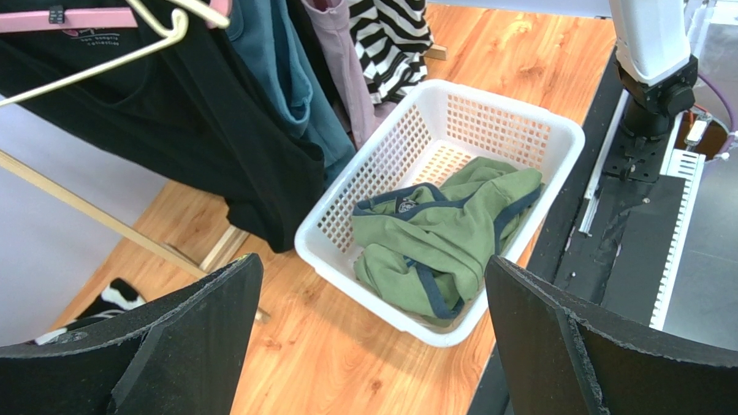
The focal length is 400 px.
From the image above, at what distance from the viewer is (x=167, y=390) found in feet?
0.270

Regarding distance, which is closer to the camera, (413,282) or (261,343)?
(413,282)

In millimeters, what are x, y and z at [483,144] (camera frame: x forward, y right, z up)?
(638, 183, 100)

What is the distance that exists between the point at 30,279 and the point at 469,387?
0.730m

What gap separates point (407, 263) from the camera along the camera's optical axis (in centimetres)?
49.7

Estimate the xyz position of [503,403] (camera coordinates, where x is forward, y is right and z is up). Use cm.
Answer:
(47.5, 16.4, -24.0)

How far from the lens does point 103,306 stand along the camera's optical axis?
2.270 feet

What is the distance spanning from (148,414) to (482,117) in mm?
596

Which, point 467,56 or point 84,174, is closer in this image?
point 84,174

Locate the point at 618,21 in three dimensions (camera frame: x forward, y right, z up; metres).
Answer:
(0.428, 0.270, 0.201)

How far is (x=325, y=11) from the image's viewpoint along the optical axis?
466 millimetres

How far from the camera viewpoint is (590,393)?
0.076 metres

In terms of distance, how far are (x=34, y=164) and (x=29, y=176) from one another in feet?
0.954

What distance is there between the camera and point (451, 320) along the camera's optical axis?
1.643 ft

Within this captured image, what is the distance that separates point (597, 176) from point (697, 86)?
0.226 meters

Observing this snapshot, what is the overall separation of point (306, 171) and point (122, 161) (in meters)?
0.458

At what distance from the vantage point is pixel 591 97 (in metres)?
0.659

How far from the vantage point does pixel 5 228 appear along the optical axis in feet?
2.048

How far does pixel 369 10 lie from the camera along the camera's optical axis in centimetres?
71.6

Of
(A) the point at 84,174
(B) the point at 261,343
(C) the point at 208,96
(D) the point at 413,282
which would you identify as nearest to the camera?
(C) the point at 208,96

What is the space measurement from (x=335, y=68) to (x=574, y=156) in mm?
325

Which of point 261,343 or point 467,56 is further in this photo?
point 467,56

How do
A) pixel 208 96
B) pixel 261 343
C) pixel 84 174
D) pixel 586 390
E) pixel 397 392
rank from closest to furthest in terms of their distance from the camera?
pixel 586 390, pixel 208 96, pixel 397 392, pixel 261 343, pixel 84 174
